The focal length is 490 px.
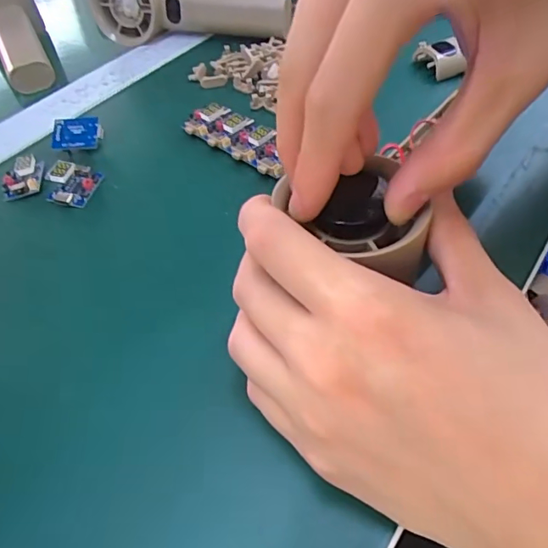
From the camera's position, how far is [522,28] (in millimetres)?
136

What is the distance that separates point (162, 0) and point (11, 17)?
142 mm

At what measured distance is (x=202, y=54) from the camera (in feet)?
1.250

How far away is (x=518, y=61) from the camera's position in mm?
141

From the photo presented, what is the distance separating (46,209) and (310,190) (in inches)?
7.07

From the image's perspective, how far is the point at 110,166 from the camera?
299 mm

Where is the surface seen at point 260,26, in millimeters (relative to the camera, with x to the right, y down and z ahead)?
(-11, -193, 382)

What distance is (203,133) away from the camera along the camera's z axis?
1.009 feet

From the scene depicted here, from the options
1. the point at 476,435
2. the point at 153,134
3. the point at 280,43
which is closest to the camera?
the point at 476,435

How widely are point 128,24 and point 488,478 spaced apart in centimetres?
41.8

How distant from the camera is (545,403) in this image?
13.0 centimetres

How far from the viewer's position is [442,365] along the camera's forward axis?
0.134m

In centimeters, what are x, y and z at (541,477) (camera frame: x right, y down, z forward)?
(6.7, 5.1, 12.3)

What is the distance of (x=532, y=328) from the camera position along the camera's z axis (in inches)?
5.76

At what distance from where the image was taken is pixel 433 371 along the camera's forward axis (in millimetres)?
134

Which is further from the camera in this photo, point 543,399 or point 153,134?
point 153,134

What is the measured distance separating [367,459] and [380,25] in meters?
0.121

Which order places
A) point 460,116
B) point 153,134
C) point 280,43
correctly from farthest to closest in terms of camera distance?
point 280,43
point 153,134
point 460,116

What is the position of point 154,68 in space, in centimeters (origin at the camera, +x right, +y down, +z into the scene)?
(-9.2, -15.8, 37.8)

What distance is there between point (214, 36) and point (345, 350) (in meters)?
0.344

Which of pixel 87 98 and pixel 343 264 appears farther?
pixel 87 98

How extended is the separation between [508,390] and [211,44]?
0.359 metres

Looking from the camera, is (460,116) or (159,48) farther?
(159,48)
